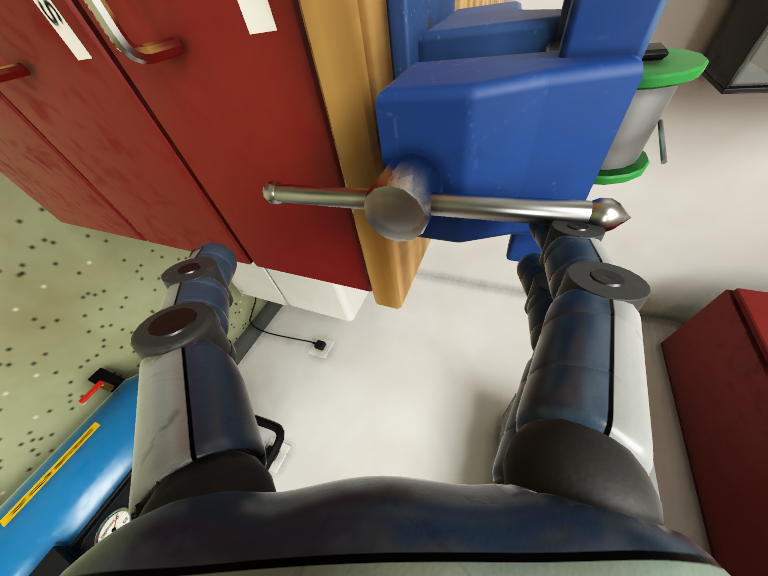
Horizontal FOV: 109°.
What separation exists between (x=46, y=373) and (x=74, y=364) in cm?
5.1

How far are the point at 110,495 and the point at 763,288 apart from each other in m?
1.834

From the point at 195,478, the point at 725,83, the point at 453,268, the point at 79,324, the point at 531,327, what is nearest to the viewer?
the point at 195,478

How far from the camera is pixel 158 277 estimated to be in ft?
2.954

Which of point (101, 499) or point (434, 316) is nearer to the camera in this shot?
point (101, 499)

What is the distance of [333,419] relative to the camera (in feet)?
3.178

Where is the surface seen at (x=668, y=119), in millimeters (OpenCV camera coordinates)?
(667, -395, 648)

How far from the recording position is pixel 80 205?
48.9 cm

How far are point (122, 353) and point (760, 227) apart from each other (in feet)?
6.048

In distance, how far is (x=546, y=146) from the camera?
11.8cm

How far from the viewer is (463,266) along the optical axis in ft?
4.039

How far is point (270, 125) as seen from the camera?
22.1 cm

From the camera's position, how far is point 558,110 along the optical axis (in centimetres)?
10.8

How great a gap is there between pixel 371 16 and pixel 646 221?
1.037m

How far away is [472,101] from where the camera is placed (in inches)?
4.09

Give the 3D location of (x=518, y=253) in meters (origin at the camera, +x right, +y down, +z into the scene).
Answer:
(0.088, -0.023, 0.181)

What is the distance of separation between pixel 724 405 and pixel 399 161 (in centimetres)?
108.7

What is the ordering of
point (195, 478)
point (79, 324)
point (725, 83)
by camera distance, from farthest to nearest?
1. point (79, 324)
2. point (725, 83)
3. point (195, 478)

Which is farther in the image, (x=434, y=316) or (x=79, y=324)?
(x=434, y=316)

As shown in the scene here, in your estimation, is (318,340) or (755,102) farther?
(318,340)

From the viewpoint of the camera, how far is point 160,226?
1.414ft

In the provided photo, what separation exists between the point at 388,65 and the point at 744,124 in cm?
92.4

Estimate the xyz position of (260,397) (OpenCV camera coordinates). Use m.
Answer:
(-0.473, 0.420, 1.059)
